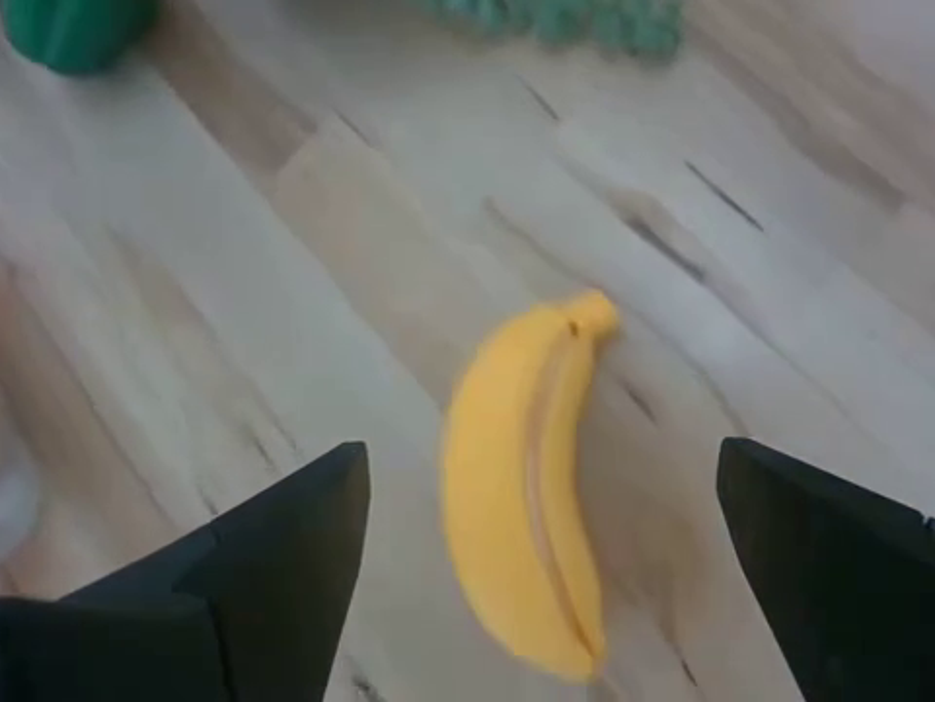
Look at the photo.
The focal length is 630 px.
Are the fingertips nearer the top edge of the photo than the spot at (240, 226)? No.
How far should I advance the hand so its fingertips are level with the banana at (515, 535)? About 3.0 cm along the axis.
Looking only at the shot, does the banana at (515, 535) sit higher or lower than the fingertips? The banana at (515, 535) is lower in the shot.
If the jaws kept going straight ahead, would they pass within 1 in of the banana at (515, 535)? No
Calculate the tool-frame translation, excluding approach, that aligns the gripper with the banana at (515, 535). It's 0.3 cm to the left and 3.7 cm down in the gripper's frame.
